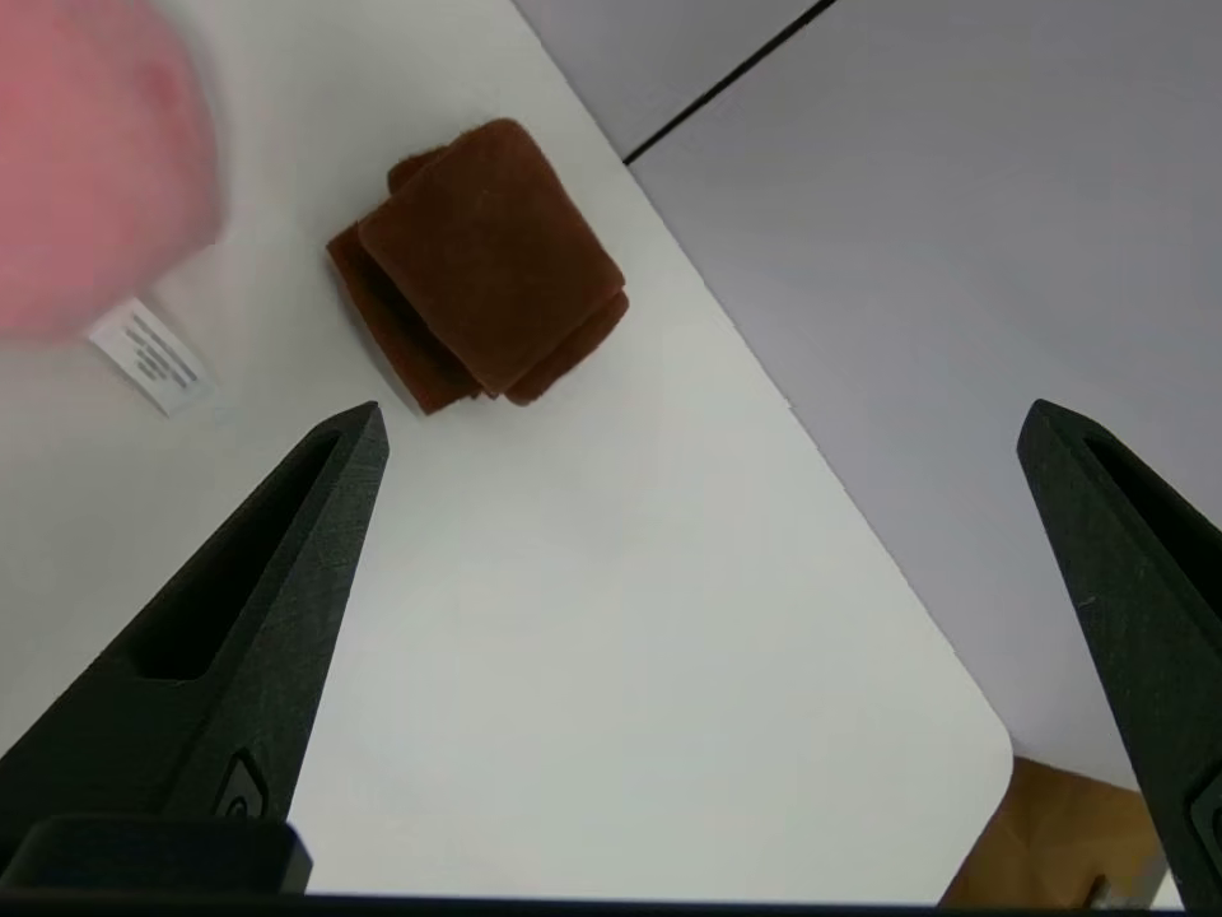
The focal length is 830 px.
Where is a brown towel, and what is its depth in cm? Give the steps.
Location: (484, 278)
Edge pixels: (403, 161), (549, 385)
Size in pixels = √((549 − 403)² + (385 − 161)²) = 267 px
Actual size ≈ 9.4 cm
Depth = focal length × actual size / size in pixels = 830 × 9.4 / 267 = 29.2 cm
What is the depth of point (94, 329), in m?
0.261
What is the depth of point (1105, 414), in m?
0.278
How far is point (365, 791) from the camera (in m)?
0.312
